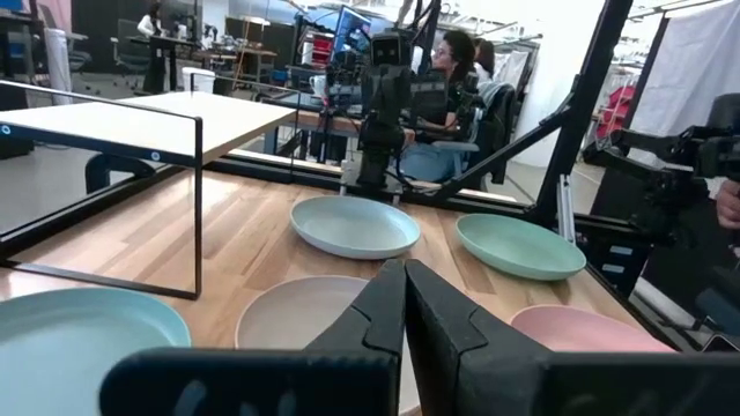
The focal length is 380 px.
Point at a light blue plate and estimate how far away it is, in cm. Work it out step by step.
Position in the image: (353, 227)
Opposite edges: (291, 219), (418, 237)
Span in pixels = √((418 - 291)² + (237 - 219)²) = 128 px
True span ≈ 19.7 cm
Depth = focal length · true span / span in pixels = 380 · 19.7 / 128 = 58.5 cm
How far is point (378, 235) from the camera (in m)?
0.600
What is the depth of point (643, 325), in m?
0.471
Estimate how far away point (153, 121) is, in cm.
41.4
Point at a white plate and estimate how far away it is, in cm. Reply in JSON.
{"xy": [289, 316], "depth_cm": 37.7}
